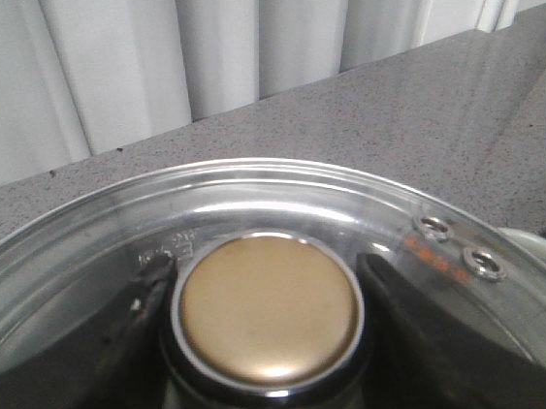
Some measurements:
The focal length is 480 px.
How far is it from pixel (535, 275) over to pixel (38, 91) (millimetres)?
Approximately 375 mm.
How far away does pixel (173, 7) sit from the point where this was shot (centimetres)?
It's about 43.2 cm away.
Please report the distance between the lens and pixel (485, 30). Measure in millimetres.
696 mm, roughly.
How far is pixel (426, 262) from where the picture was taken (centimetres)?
The camera is 19.8 cm from pixel (426, 262).
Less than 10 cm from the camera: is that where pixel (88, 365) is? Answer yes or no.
Yes
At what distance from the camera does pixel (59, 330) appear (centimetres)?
Roughly 17.9 cm from the viewpoint.
